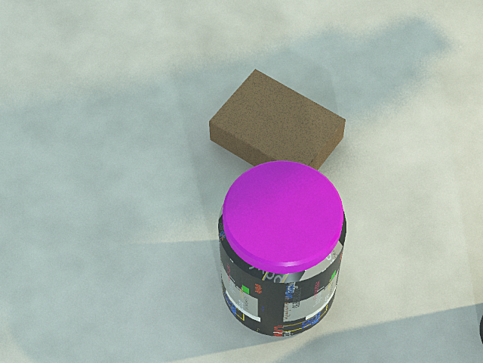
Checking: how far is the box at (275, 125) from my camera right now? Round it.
0.79 meters.
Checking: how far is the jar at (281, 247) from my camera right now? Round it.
0.62 meters.
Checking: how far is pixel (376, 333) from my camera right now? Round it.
0.72 meters.
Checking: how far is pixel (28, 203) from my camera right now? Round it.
0.78 meters.
